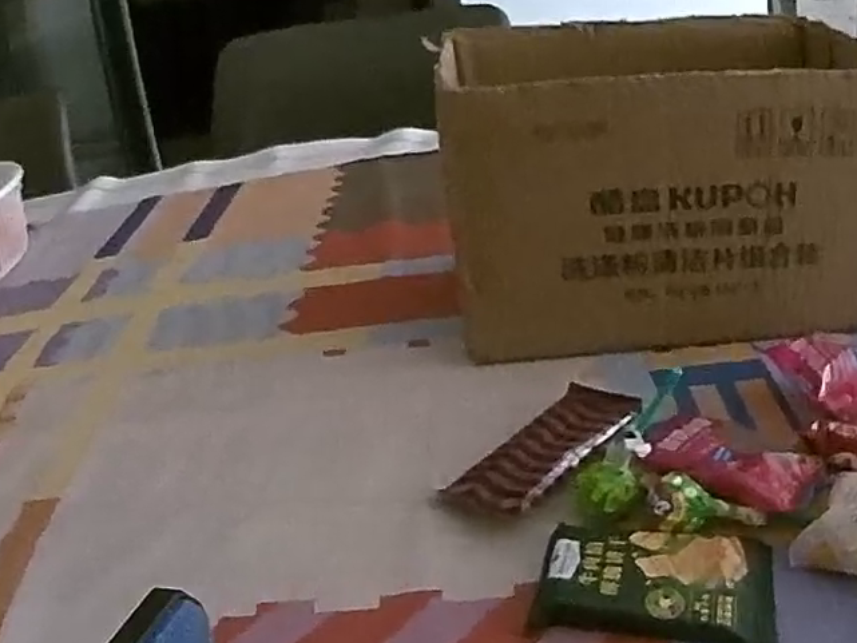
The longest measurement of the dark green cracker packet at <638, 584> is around 8.6 cm.
